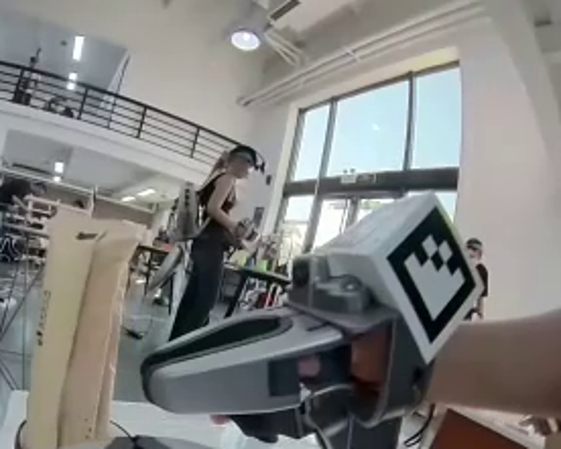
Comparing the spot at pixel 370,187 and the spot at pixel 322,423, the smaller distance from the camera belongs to the spot at pixel 322,423.
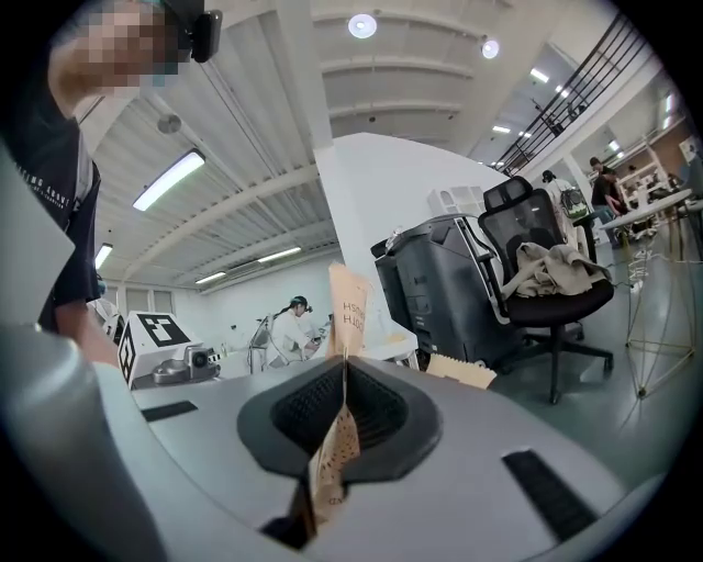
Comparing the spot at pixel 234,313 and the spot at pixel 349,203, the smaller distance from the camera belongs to the spot at pixel 349,203.
